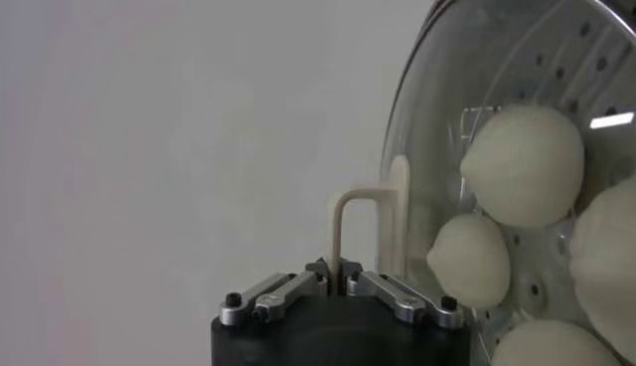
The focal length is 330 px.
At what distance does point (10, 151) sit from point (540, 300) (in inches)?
25.25

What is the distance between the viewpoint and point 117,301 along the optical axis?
479 millimetres

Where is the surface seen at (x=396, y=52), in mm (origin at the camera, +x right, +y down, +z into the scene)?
(112, -193, 476)

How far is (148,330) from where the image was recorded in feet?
1.598

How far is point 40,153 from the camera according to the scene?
1.503 feet

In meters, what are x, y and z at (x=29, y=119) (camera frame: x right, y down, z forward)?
(-0.408, -0.091, 0.455)

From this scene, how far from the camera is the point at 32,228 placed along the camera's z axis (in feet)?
1.522

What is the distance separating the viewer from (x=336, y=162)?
49.1 cm

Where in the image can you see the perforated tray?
[597,73]

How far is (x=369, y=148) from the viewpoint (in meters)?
0.488

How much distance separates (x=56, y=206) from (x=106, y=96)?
0.173m

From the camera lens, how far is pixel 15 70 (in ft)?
1.473

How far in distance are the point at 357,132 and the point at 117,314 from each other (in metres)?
0.446

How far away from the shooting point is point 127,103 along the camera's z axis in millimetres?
459

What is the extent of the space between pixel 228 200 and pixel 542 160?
406 mm
